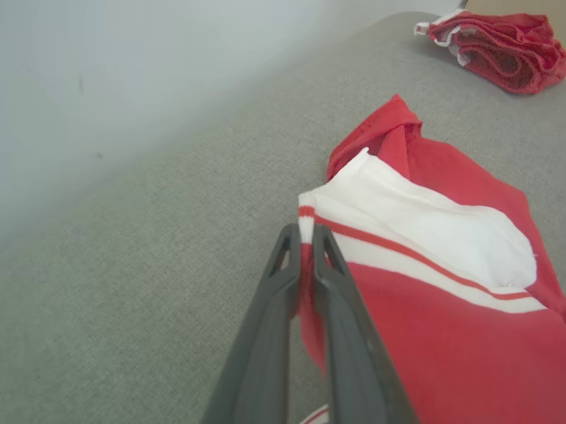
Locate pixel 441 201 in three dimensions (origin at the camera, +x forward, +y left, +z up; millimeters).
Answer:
(181, -103, 7)

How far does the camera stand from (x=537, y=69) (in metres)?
0.285

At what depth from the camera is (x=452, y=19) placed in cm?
32.0

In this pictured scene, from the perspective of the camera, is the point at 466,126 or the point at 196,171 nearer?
the point at 196,171

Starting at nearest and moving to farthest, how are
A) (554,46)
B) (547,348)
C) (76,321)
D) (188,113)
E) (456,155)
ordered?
(547,348) < (76,321) < (456,155) < (554,46) < (188,113)

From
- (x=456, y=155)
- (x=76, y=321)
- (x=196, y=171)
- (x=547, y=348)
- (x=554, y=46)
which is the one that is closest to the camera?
(x=547, y=348)

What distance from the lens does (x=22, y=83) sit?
27.2cm

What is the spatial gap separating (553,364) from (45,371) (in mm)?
282

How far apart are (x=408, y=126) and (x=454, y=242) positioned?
0.301ft

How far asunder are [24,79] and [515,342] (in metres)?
0.435

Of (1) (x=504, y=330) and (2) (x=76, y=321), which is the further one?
(2) (x=76, y=321)

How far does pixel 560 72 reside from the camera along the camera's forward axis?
31.4cm

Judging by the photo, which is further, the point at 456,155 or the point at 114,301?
the point at 456,155

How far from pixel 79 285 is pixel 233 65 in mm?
373

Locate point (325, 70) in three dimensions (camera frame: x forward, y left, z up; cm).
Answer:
(33.9, -5.0, 16.6)

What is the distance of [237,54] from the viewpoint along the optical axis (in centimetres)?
43.5

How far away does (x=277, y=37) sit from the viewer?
1.547ft

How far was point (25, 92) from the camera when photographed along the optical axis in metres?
0.277

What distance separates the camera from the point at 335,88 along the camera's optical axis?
0.316 m

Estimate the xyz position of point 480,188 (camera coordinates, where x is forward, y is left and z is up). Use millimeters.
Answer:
(194, -139, 17)

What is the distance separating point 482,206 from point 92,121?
0.402 m

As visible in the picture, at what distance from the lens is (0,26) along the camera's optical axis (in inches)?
9.38

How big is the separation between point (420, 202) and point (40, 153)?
1.259 feet
